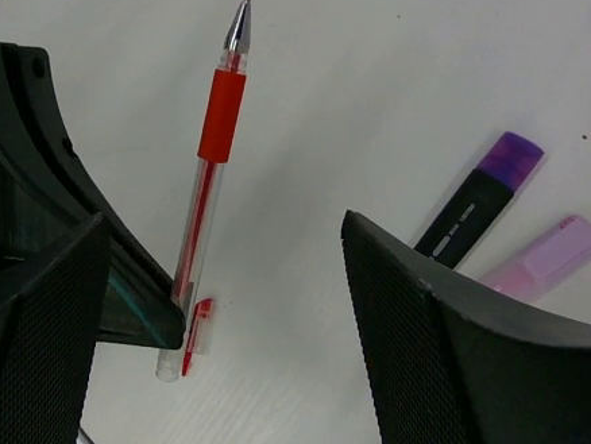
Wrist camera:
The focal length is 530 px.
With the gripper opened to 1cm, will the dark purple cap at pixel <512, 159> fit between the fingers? No
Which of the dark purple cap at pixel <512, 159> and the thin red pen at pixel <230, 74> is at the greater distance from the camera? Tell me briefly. Probably the dark purple cap.
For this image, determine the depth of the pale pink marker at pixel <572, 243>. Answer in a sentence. The camera is 28.7cm from the pale pink marker at pixel <572, 243>.
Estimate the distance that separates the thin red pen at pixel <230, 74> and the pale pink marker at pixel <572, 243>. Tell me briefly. Around 23.5cm.
